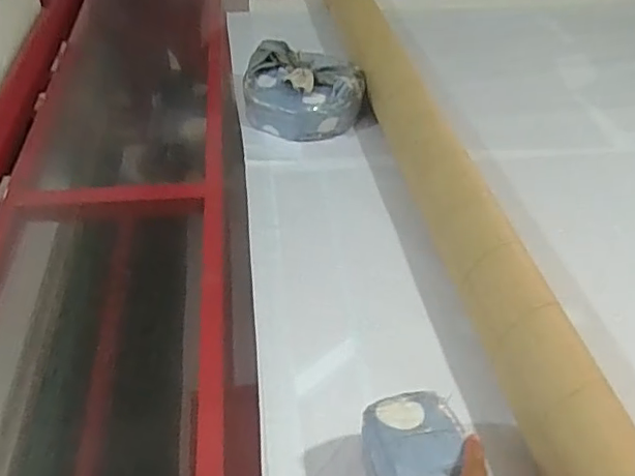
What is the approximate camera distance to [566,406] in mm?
585

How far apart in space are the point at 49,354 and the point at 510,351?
2.644 ft

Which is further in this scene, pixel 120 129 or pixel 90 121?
pixel 120 129

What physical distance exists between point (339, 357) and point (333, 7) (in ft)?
3.20

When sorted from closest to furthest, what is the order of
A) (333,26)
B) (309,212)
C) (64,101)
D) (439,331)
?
(439,331), (309,212), (64,101), (333,26)

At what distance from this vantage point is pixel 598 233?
995 millimetres

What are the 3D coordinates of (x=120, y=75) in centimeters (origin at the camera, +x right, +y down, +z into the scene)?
(-63.1, -52.2, 184.8)

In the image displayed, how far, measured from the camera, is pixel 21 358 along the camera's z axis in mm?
984

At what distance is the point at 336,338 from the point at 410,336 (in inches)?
3.91

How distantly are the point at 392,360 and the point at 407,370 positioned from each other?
0.03 metres

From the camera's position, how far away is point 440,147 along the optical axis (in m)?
0.89

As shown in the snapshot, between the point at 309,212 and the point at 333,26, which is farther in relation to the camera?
the point at 333,26

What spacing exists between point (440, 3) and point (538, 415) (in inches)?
50.87

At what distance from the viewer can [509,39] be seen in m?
1.46

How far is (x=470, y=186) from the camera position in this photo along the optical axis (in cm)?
84.6

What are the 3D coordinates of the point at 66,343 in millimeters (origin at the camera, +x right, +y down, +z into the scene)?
(-472, 197, 1085)

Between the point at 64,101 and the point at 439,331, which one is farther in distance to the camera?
the point at 64,101

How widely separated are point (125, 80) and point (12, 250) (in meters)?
1.11

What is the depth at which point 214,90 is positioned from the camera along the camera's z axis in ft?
4.09

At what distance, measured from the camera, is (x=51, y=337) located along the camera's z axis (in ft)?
3.50

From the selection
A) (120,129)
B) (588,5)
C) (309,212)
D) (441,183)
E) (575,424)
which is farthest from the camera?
(120,129)

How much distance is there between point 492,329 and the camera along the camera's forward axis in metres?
0.69

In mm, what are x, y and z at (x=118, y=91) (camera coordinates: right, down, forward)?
(-638, -469, 1851)
